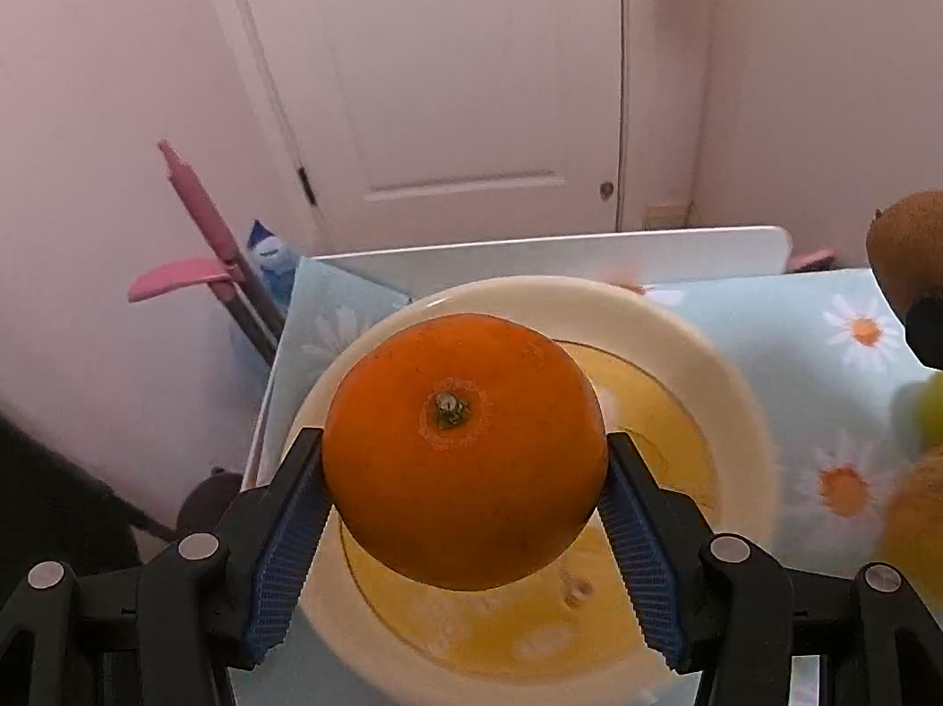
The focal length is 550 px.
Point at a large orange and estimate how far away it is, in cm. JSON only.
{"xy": [463, 445], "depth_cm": 8.4}
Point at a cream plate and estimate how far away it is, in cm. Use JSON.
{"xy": [597, 315], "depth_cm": 25.9}
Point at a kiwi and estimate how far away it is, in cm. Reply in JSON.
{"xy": [926, 242], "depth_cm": 10.1}
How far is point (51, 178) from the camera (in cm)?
55.0
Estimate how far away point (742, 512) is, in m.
0.185
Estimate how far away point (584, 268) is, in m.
0.289
